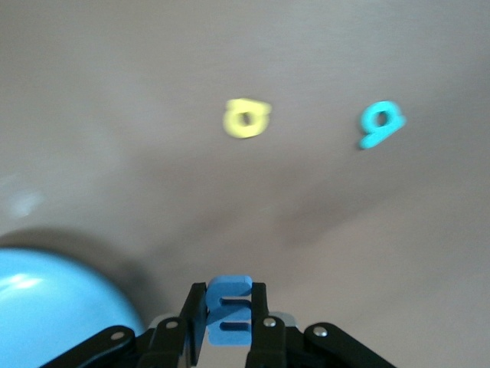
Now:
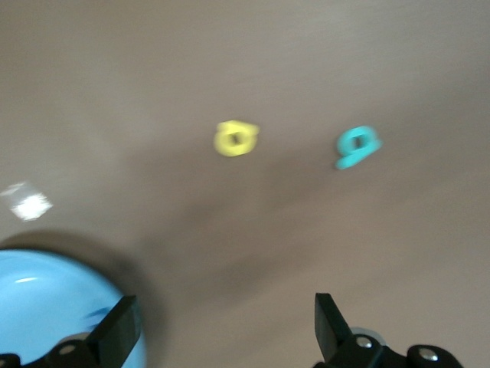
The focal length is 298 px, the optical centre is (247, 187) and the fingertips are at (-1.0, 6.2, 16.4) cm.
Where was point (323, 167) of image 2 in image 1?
[343, 147]
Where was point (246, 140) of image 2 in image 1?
[258, 120]
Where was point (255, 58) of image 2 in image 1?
[266, 29]
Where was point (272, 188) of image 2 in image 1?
[287, 172]
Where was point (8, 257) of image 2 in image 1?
[2, 259]
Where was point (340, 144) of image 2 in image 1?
[362, 121]
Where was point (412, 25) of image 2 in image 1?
out of view
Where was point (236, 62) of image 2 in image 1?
[245, 34]
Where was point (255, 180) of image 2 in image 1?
[267, 164]
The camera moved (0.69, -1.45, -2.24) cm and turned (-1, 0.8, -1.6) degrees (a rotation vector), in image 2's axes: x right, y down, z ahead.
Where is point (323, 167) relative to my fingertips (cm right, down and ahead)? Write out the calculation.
Same point in image 1: (343, 147)
Lens distortion: small
Corrected for the turn = (343, 147) rotated by (1, -0.8, 1.6) degrees = (340, 145)
Parallax in y = 145 - 167 = -22 px
Pixels from centre = 145 - 187 = -42 px
Depth = (focal length · move down - pixels from centre · move ahead) / parallax = (298 · (-1.45) - (-42) · (-2.24)) / (-22) = (-432.1 - 94.08) / (-22) = -526.18 / (-22) = 23.9 cm
Right of the camera = (x - centre x) · depth / focal length = (323 - 247) · 23.9 / 298 = 6.1 cm
Down from the camera = (y - centre y) · depth / focal length = (167 - 187) · 23.9 / 298 = -1.6 cm
Offset = (right, down, depth) - fingertips = (6.1, -1.6, 23.9) - (-1.0, 6.2, 16.4) = (7.1, -7.8, 7.5) cm
Between the fingers? no
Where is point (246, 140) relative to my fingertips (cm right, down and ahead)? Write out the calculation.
Same point in image 1: (258, 120)
Lens distortion: small
Corrected for the turn = (258, 120) rotated by (1, -0.8, 1.6) degrees = (256, 115)
Parallax in y = 115 - 140 = -25 px
Pixels from centre = 115 - 187 = -72 px
Depth = (focal length · move down - pixels from centre · move ahead) / parallax = (298 · (-1.45) - (-72) · (-2.24)) / (-25) = (-432.1 - 161.28) / (-25) = -593.38 / (-25) = 23.7 cm
Right of the camera = (x - centre x) · depth / focal length = (246 - 247) · 23.7 / 298 = -0.1 cm
Down from the camera = (y - centre y) · depth / focal length = (140 - 187) · 23.7 / 298 = -3.7 cm
Offset = (right, down, depth) - fingertips = (-0.1, -3.7, 23.7) - (-1.0, 6.2, 16.4) = (0.9, -9.9, 7.3) cm
Between the fingers? no
